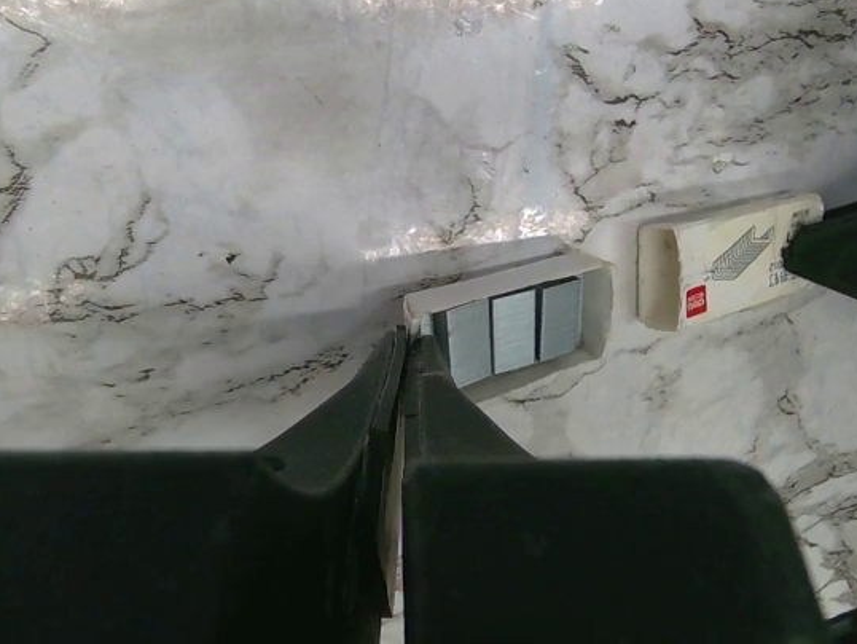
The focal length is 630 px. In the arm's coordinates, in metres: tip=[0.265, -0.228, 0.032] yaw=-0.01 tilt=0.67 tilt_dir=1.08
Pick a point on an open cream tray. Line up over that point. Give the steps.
Open cream tray: pixel (594, 308)
Spot straight below the gripper: (388, 321)
Gap right in the image ≈ 0.054 m
Gap up in the image ≈ 0.002 m
Image right, in the arm's axes = (cos(yaw), sin(yaw)) = (cos(-0.01), sin(-0.01)) = (1.000, -0.010)
Image up, in the arm's axes = (-sin(yaw), cos(yaw)) = (0.010, 1.000)
Move = gap right · image right + gap up · image up = 0.054 · (1.000, -0.010) + 0.002 · (0.010, 1.000) = (0.054, 0.001) m
Goal = tip + move = (0.265, -0.228) + (0.054, 0.001) = (0.319, -0.227) m
Distance to move = √(0.054² + 0.001²) = 0.054 m
Lined up before the move (within 0.02 m)? 0.054 ≥ 0.02, so no
